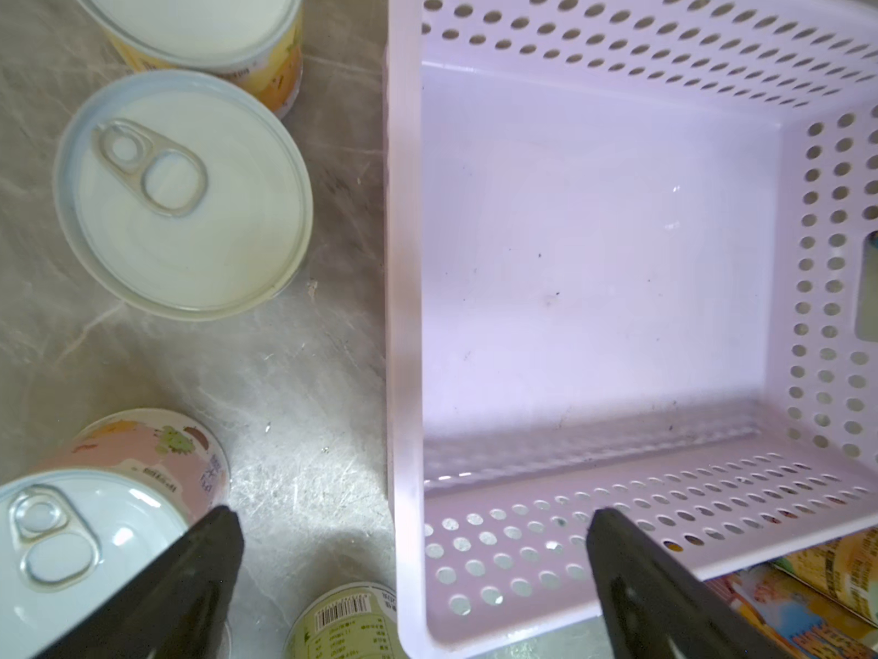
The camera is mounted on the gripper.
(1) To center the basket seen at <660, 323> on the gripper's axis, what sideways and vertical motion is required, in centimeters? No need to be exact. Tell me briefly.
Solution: The gripper should go 18 centimeters right and 3 centimeters down.
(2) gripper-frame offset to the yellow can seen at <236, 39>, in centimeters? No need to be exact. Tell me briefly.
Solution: Go 6 centimeters left, 11 centimeters up and 9 centimeters forward.
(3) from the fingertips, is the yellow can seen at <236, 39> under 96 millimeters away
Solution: no
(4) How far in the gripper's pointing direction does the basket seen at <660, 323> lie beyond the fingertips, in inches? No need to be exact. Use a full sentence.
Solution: The gripper's remaining advance to be level with the basket seen at <660, 323> is 7 inches.
